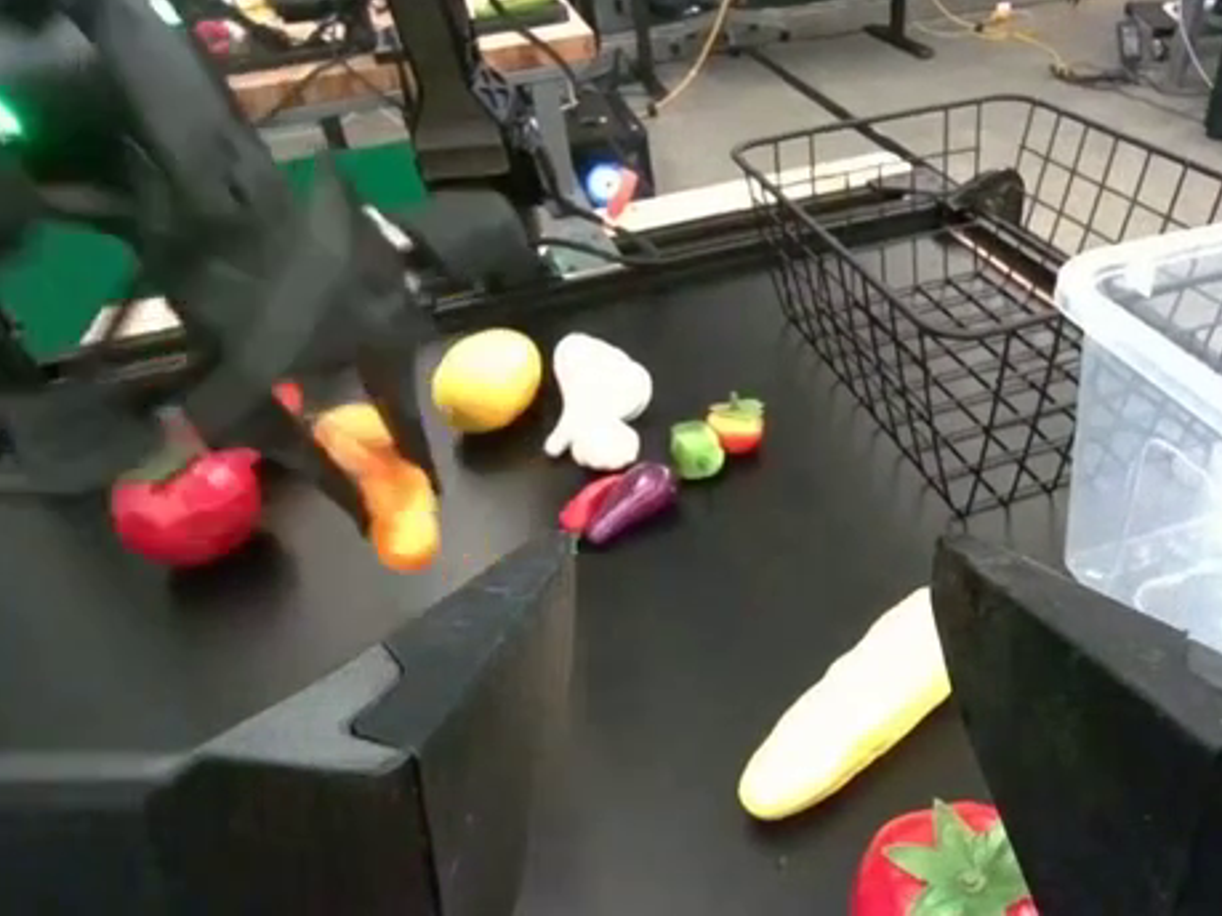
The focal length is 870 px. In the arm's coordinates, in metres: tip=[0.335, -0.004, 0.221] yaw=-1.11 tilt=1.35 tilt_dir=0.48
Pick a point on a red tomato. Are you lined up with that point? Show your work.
Red tomato: pixel (185, 517)
Where the gripper would land, going straight down: below the image
Offset right in the image ≈ -0.286 m
Offset up in the image ≈ 0.256 m
Image right, in the arm's axes = (cos(yaw), sin(yaw)) = (cos(-1.11), sin(-1.11)) = (0.445, -0.896)
Image up, in the arm's axes = (-sin(yaw), cos(yaw)) = (0.896, 0.445)
Move = offset right × image right + offset up × image up = -0.286 × (0.445, -0.896) + 0.256 × (0.896, 0.445) = (0.102, 0.370) m
New position = tip + move = (0.335, -0.004) + (0.102, 0.370) = (0.437, 0.366) m
Distance to move = √(0.102² + 0.370²) = 0.384 m
Lined up (within 0.02 m)? 0.384 ≥ 0.02, so no
